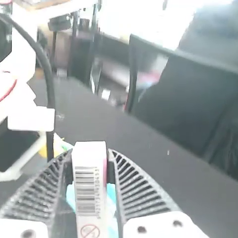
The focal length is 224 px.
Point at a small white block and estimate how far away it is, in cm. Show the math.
Location: (90, 184)
Edge pixels: (74, 189), (106, 189)
Size in pixels = 106 − 74 = 32 px
Real size ≈ 1.7 cm
Distance from the camera = focal length × real size / size in pixels = 224 × 1.7 / 32 = 11.9 cm
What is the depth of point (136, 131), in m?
0.538
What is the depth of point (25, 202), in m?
0.086
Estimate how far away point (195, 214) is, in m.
0.347
